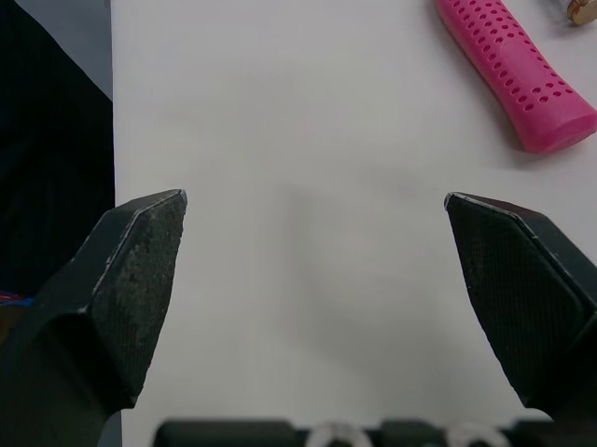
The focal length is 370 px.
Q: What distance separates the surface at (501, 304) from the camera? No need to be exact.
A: 73 millimetres
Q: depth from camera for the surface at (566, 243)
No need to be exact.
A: 64 millimetres
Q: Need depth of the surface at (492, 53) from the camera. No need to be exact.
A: 150 millimetres
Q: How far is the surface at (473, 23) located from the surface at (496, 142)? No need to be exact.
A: 57 millimetres
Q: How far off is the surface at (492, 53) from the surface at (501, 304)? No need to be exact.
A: 124 millimetres
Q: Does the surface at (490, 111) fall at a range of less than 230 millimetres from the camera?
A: yes
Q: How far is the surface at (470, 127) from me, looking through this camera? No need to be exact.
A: 152 millimetres
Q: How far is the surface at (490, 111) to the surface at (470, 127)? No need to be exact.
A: 11 millimetres
